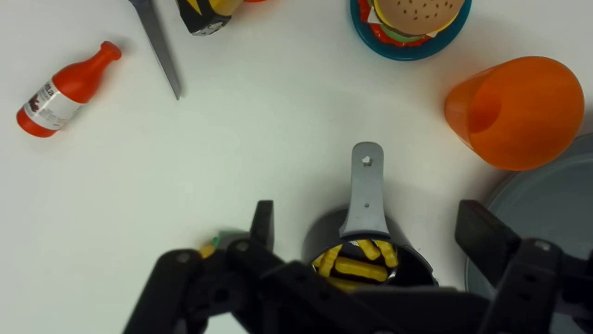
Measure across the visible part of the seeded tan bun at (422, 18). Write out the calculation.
Real span ≈ 5.3 cm
Edge pixels: (378, 18), (454, 18)
Span in the image = 454 - 378 = 76 px
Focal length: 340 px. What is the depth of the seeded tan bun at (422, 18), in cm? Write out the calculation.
Distance = focal length · real span / span in the image = 340 · 5.3 / 76 = 23.7 cm
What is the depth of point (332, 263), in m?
0.324
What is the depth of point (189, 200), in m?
0.348
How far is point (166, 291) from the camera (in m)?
0.093
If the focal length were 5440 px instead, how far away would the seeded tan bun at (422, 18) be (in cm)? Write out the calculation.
Distance = focal length · real span / span in the image = 5440 · 5.3 / 76 = 379.4 cm
